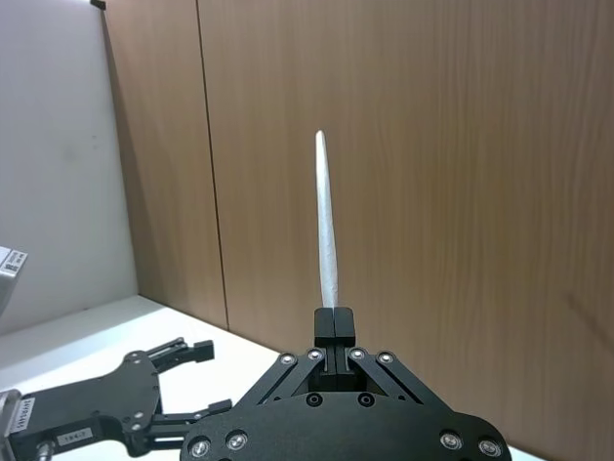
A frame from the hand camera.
Please tell me whether the point at column 567, row 287 or the point at column 277, row 424 is farther from the camera.
The point at column 567, row 287.
So how far away from us is the point at column 428, row 14 in this picture?
37.6cm.
Could you check which is nearer to the camera, the point at column 191, row 321 or the point at column 274, row 386?
The point at column 274, row 386.
Which of the point at column 239, row 199 and the point at column 9, row 161 is at the greater distance from the camera?
The point at column 9, row 161.
need distance the point at column 274, row 386 to the point at column 9, row 161
83.7cm.
